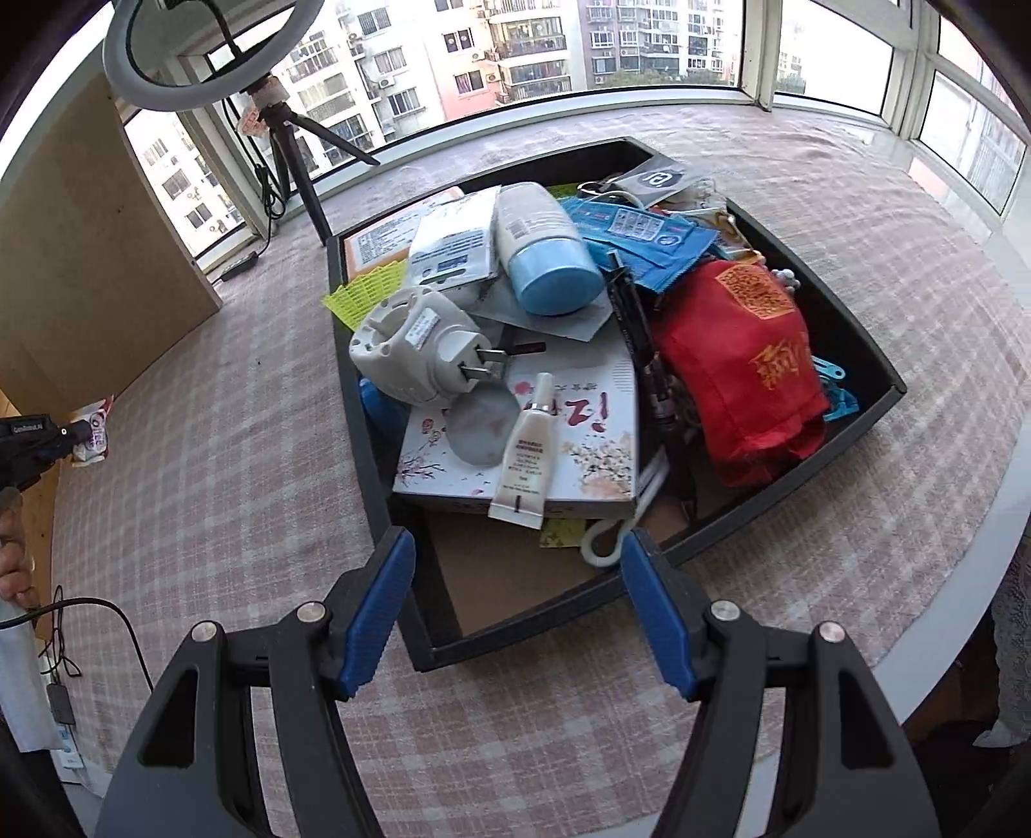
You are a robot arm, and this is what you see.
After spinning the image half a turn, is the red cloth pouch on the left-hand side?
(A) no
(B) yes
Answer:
(B)
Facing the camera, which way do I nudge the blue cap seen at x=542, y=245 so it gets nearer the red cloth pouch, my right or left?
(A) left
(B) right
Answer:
(A)
